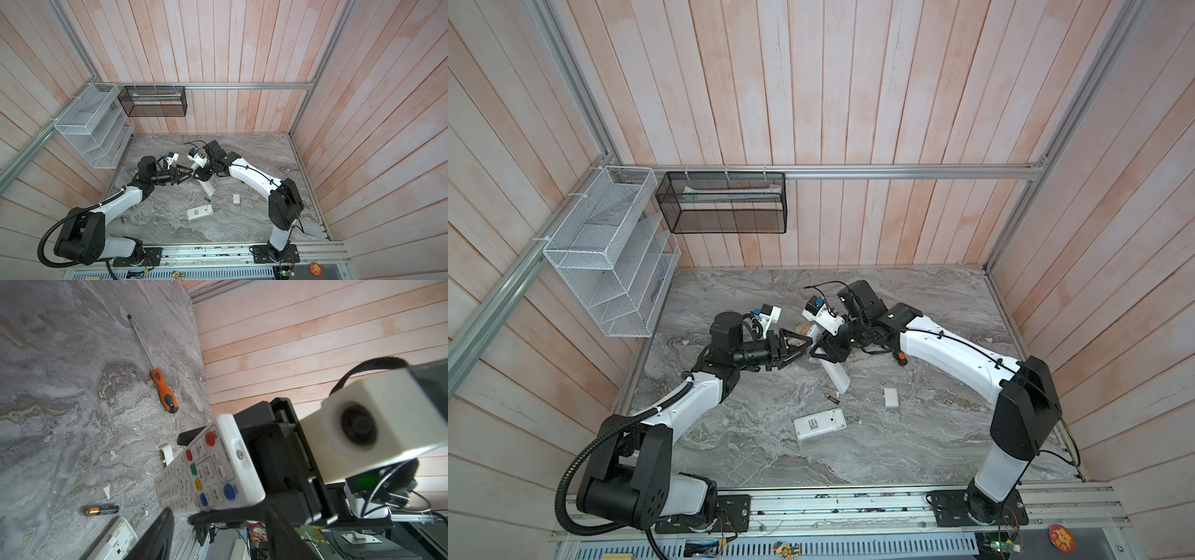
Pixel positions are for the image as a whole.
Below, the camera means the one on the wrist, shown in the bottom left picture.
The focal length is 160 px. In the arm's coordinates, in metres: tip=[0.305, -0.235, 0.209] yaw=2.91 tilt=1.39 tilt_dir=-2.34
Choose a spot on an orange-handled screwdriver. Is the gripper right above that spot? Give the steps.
Orange-handled screwdriver: at (164, 393)
Going straight down, the gripper lands at: (217, 515)
Error right in the picture ≈ 0.119 m, after correcting for the viewing angle (in raw pixels, the point is left of the landing spot)
Error up in the picture ≈ 0.238 m
Picture right, in the arm's axes = (cos(yaw), sin(yaw)) = (cos(2.91), sin(2.91)) = (-0.973, 0.230)
Picture up, in the arm's axes = (-sin(yaw), cos(yaw)) = (-0.230, -0.973)
Move = error right × picture right + error up × picture up = 0.119 × (-0.973, 0.230) + 0.238 × (-0.230, -0.973) = (-0.171, -0.204) m
New position = tip + move = (0.305, -0.235) + (-0.171, -0.204) = (0.134, -0.439) m
Length of the move = √((-0.171)² + (-0.204)²) = 0.266 m
Lined up (within 0.02 m)? 0.266 ≥ 0.02, so no
